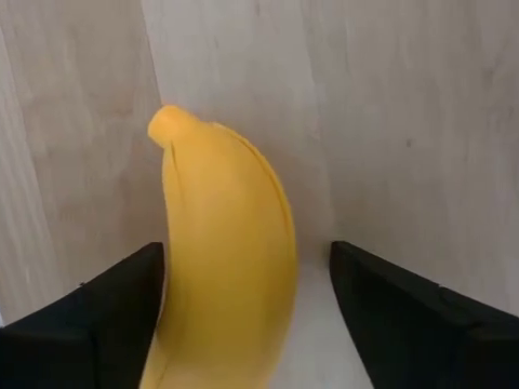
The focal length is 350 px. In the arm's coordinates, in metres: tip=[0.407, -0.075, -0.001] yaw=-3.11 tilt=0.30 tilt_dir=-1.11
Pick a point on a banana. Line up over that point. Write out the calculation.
Banana: pixel (230, 277)
Spot straight below the gripper: (246, 255)
Error right in the picture ≈ -0.004 m
Error up in the picture ≈ -0.002 m
Picture right, in the arm's axes = (cos(yaw), sin(yaw)) = (cos(-3.11), sin(-3.11)) = (-1.000, -0.032)
Picture up, in the arm's axes = (-sin(yaw), cos(yaw)) = (0.032, -1.000)
Move = error right × picture right + error up × picture up = -0.004 × (-1.000, -0.032) + (-0.002) × (0.032, -1.000) = (0.004, 0.002) m
Goal = tip + move = (0.407, -0.075) + (0.004, 0.002) = (0.411, -0.073) m
Distance to move = √(0.004² + 0.002²) = 0.004 m
Lined up to begin with (within 0.02 m)? 0.004 < 0.02, so yes
